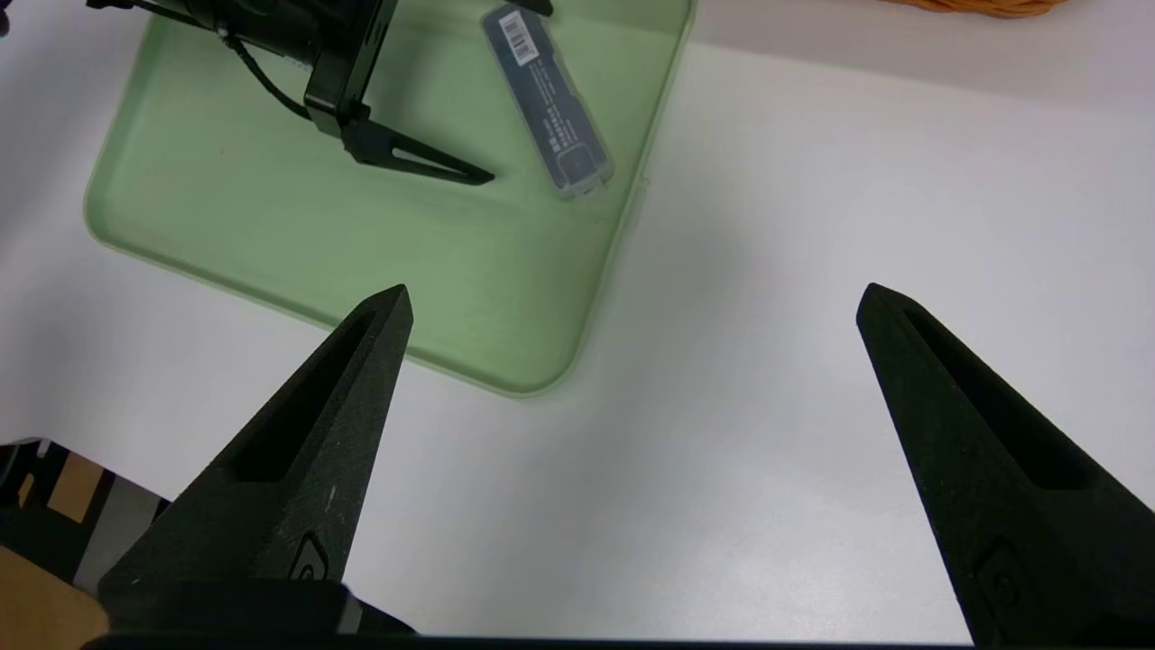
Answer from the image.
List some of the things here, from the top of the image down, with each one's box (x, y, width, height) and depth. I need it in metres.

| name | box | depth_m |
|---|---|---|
| green tray | [85, 0, 610, 396] | 0.403 |
| gray plastic box | [483, 4, 131, 194] | 0.325 |

